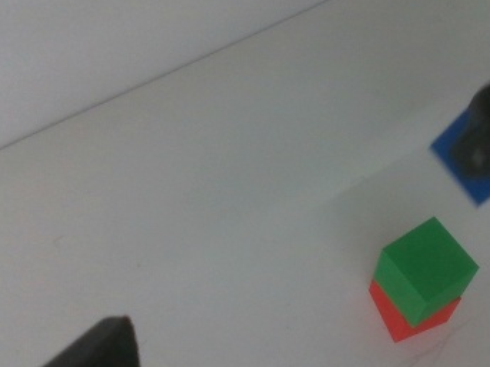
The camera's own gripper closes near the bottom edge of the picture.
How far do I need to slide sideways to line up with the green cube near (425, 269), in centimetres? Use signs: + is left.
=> -7
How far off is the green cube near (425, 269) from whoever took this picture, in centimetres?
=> 45
